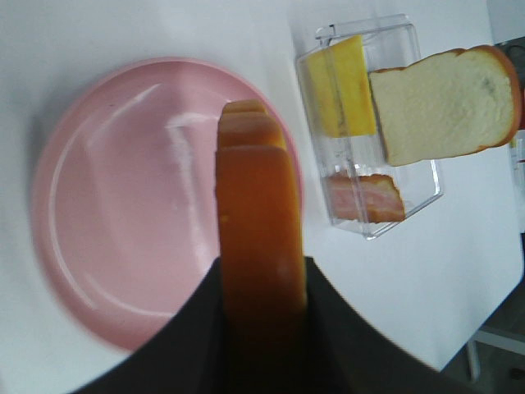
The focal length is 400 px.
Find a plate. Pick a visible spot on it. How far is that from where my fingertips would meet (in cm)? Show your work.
Where the fingertips would meet: pixel (260, 285), depth ≈ 12.1 cm
Plate: pixel (125, 225), depth ≈ 28.9 cm
Ahead = object depth − fingertip depth = 28.9 − 12.1 = 16.8 cm
Right of the fingertips ≈ -9.7 cm
Down from the fingertips ≈ 0.1 cm
Distance = √(ahead² + right² + down²) = √(16.8² + (-9.7)² + 0.1²) = 19.4 cm
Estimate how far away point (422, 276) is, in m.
0.52
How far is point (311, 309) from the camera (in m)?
0.09
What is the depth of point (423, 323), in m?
0.52
